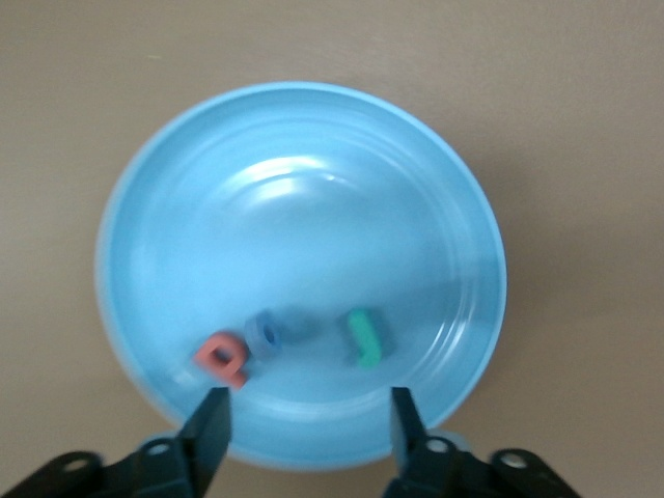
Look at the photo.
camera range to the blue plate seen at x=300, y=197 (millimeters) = 202
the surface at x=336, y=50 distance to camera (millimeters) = 189
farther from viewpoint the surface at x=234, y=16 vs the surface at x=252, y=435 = surface at x=252, y=435
